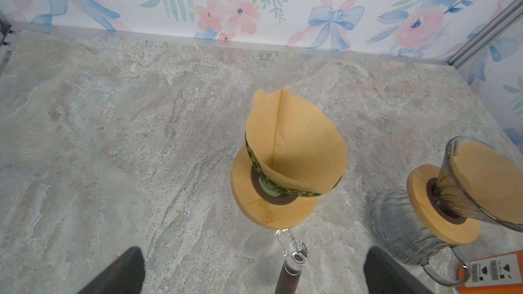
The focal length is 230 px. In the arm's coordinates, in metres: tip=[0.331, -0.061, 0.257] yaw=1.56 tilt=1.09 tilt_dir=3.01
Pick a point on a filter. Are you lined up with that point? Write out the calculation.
Filter: at (495, 186)
Where the gripper would land if it went straight down: (211, 286)
Offset right in the picture: about 0.304 m
Offset up in the picture: about 0.083 m
Picture right, in the arm's axes = (cos(yaw), sin(yaw)) = (cos(1.56), sin(1.56)) = (0.011, 1.000)
Picture up, in the arm's axes = (-sin(yaw), cos(yaw)) = (-1.000, 0.011)
Move = offset right * picture right + offset up * picture up = 0.304 * (0.011, 1.000) + 0.083 * (-1.000, 0.011) = (-0.080, 0.305) m
New position = tip + move = (0.331, -0.061) + (-0.080, 0.305) = (0.251, 0.244) m
Length of the move = sqrt((-0.080)^2 + 0.305^2) = 0.315 m
Lined up (within 0.02 m)? 0.315 >= 0.02, so no
